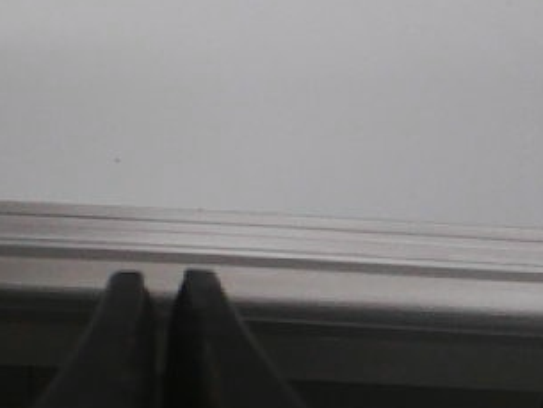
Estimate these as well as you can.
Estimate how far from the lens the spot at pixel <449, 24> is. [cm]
approx. 20.2 cm
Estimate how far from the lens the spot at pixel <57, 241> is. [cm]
approx. 18.1 cm
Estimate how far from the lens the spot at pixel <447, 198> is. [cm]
approx. 20.1 cm
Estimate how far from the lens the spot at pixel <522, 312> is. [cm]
approx. 19.3 cm
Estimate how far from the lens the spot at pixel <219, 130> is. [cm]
approx. 19.7 cm
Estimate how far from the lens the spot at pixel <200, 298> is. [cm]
approx. 10.5 cm
